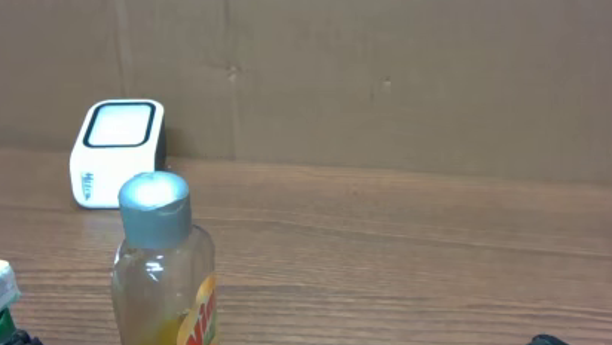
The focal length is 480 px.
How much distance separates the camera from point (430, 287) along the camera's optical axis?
0.407 metres

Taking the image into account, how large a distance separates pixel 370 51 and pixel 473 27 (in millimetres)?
117

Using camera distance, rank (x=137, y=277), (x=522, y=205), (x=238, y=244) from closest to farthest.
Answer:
1. (x=137, y=277)
2. (x=238, y=244)
3. (x=522, y=205)

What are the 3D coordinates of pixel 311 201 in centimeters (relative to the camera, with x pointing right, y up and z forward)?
(0.5, -3.3, 54.3)

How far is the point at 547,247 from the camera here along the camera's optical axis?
466 mm

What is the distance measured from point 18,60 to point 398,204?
1.754ft

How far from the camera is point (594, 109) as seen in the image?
1.871 ft

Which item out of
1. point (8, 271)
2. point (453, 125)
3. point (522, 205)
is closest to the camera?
point (8, 271)

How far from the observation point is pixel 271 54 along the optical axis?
1.938ft

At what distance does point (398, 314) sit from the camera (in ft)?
1.234

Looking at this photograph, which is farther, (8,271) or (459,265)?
(459,265)

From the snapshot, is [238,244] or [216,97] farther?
[216,97]

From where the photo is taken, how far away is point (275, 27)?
0.578m

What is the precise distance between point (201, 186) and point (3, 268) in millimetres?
333

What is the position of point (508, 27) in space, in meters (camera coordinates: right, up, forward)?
(0.226, 0.162, 0.547)

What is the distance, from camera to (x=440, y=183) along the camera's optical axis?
59.5 centimetres

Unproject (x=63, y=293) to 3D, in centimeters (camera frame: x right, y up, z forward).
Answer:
(-20.1, -10.0, 38.9)

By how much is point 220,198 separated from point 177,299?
0.334m

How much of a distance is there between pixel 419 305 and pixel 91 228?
32.8 centimetres

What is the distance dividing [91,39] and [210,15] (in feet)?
0.538

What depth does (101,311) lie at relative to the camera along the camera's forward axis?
1.213 ft

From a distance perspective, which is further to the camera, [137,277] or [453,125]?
[453,125]

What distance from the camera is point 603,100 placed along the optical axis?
1.855 ft
